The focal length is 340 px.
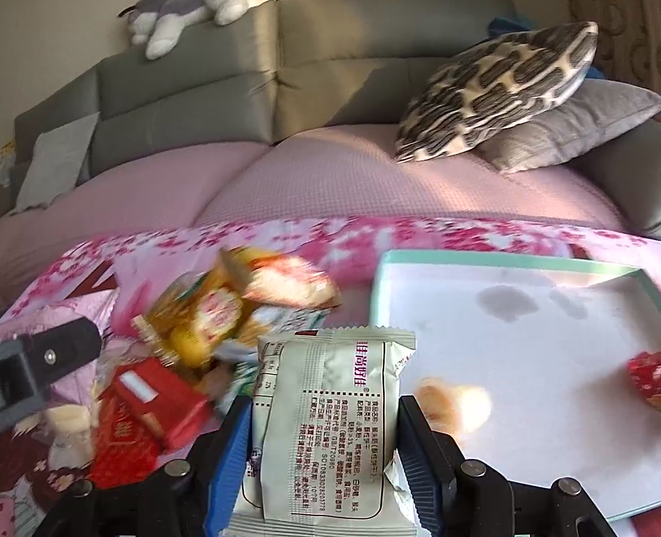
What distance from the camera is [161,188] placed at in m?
0.671

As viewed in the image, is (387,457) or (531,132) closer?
(387,457)

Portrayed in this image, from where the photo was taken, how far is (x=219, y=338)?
23.6 cm

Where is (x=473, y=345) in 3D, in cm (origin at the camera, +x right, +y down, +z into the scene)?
(10.9, 5.5, 23.6)

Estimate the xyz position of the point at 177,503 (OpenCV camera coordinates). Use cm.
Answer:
(-3.4, 5.1, 5.6)

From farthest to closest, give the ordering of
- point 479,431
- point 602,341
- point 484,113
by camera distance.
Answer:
1. point 484,113
2. point 602,341
3. point 479,431

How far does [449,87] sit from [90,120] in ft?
4.129

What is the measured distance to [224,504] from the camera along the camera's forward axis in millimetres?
68

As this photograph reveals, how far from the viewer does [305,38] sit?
0.887m

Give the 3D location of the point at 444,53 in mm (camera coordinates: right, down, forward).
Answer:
(337, -653, 827)

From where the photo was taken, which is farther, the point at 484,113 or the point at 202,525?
the point at 484,113

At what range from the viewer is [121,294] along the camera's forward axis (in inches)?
12.92

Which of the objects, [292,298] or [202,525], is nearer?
[202,525]

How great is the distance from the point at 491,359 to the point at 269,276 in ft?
0.570

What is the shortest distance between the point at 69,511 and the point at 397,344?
0.117 metres

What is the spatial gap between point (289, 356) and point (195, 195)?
0.602 m

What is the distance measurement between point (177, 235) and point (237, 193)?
147 millimetres

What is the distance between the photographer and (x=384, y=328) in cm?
13.0

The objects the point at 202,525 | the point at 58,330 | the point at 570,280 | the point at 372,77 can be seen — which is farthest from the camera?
the point at 372,77

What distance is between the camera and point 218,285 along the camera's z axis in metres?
0.257

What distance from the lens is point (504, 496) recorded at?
56mm

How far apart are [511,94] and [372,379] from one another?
0.505 metres

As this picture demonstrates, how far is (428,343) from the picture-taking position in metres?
0.242
